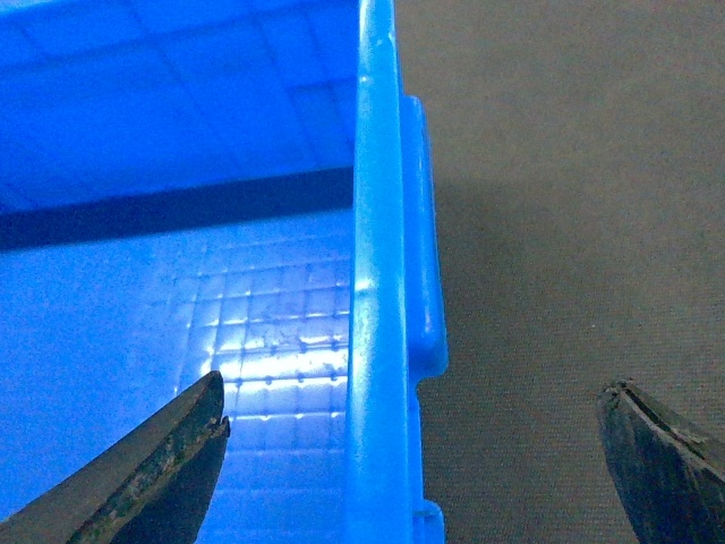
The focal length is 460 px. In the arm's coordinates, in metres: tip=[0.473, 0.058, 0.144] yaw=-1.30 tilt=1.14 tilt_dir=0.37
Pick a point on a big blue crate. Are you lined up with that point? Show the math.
Big blue crate: at (218, 184)
Where the gripper would land if lowered vertically: (414, 392)
Offset right in the image ~ -0.166 m
Offset up in the image ~ 0.230 m
Image right, in the arm's axes = (cos(yaw), sin(yaw)) = (cos(-1.30), sin(-1.30)) = (0.267, -0.964)
Image up, in the arm's axes = (-sin(yaw), cos(yaw)) = (0.964, 0.267)
Move = offset right * image right + offset up * image up = -0.166 * (0.267, -0.964) + 0.230 * (0.964, 0.267) = (0.177, 0.221) m
Goal = tip + move = (0.473, 0.058) + (0.177, 0.221) = (0.650, 0.279) m
Distance to move = sqrt(0.177**2 + 0.221**2) = 0.283 m
Lined up (within 0.02 m)? 0.283 >= 0.02, so no
